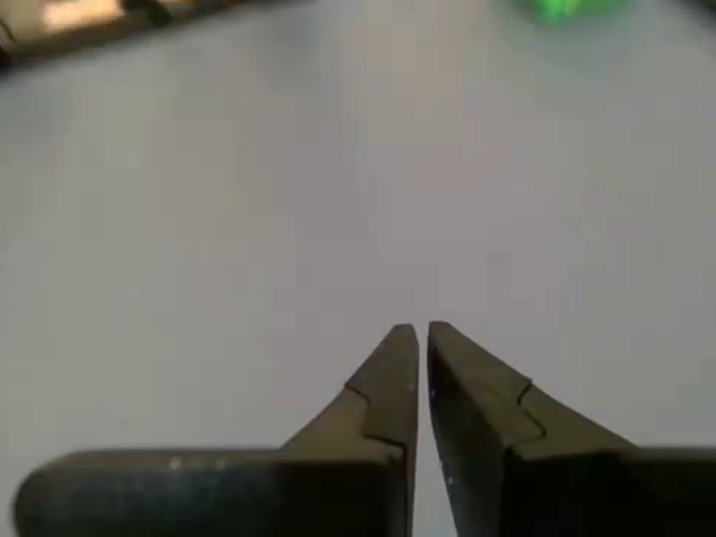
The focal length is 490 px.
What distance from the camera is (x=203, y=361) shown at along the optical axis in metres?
0.280

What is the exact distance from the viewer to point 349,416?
0.066 meters

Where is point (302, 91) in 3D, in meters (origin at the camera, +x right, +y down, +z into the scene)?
(-0.050, -0.159, 0.435)

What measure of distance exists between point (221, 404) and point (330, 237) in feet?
0.405

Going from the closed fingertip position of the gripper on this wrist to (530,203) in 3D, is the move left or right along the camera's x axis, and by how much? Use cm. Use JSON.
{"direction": "right", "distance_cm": 9.7}

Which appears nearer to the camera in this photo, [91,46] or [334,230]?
[334,230]

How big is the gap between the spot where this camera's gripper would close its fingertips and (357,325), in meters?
0.168

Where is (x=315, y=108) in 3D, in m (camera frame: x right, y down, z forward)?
(-0.036, -0.137, 0.415)

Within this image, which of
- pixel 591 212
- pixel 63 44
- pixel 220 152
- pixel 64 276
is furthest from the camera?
pixel 63 44

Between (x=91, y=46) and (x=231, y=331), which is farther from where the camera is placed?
(x=91, y=46)

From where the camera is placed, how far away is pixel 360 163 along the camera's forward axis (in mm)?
360

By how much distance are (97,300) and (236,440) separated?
0.499 ft

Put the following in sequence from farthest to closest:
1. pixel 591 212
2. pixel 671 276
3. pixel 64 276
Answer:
pixel 64 276
pixel 591 212
pixel 671 276

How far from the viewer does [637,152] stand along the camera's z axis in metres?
0.315

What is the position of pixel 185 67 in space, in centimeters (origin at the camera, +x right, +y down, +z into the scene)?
(-17.8, -20.8, 50.3)

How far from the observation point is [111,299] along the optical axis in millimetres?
325

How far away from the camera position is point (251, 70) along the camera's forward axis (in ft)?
1.557

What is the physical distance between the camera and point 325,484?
0.117ft

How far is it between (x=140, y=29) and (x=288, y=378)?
528 mm

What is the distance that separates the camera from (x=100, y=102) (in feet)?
1.620

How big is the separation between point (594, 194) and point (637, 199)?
2.5 centimetres

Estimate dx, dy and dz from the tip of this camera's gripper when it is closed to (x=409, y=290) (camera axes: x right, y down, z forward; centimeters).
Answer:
(1.8, -0.6, 17.5)

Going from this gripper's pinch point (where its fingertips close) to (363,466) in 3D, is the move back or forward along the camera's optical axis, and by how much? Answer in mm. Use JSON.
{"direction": "back", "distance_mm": 74}

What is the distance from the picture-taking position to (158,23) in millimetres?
590

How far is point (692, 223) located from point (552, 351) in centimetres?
12.1

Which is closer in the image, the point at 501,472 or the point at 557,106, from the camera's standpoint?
the point at 501,472

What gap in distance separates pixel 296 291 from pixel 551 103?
0.782 ft
